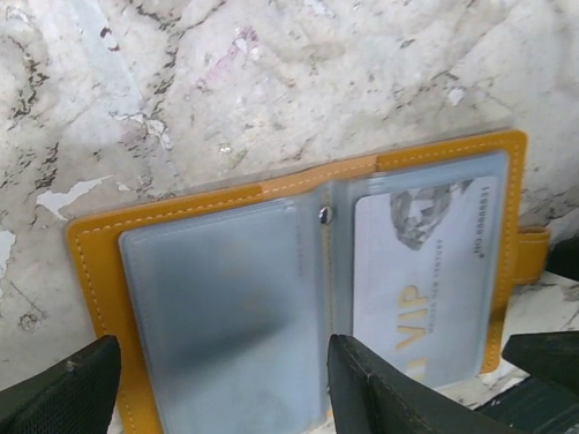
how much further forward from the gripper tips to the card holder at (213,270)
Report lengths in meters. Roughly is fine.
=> Estimated 0.02 m.
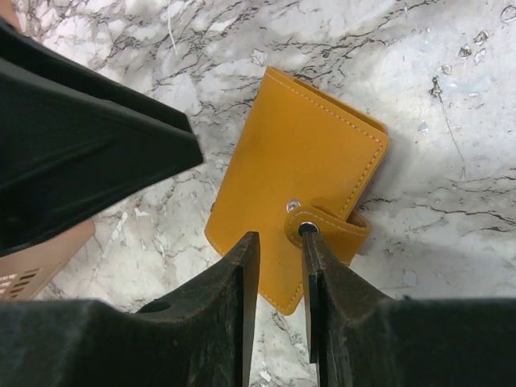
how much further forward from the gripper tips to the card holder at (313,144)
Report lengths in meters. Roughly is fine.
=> Estimated 0.04 m.
